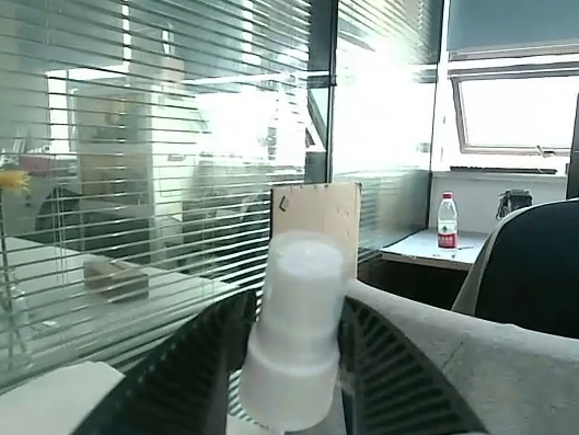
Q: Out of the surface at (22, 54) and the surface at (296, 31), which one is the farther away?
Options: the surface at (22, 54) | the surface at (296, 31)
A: the surface at (296, 31)
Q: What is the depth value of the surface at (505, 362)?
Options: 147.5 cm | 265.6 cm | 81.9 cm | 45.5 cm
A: 45.5 cm
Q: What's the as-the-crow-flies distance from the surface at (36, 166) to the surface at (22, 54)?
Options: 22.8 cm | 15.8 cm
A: 15.8 cm
